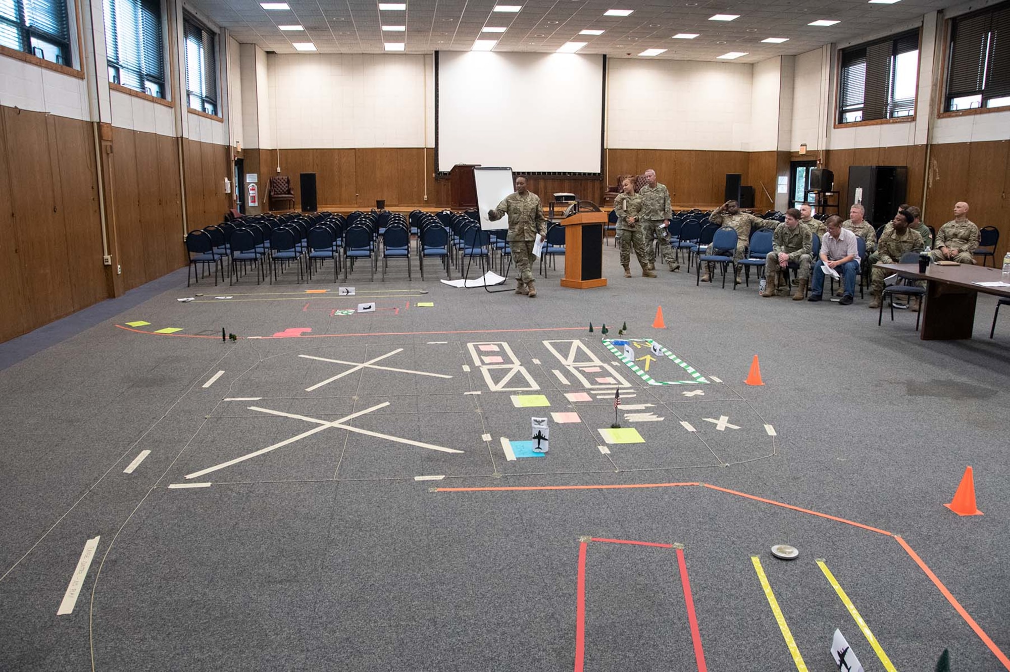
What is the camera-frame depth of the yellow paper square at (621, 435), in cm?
522.7
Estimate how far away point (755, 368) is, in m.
6.543
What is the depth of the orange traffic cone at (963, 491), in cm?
405.1
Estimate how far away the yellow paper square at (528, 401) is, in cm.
600.0
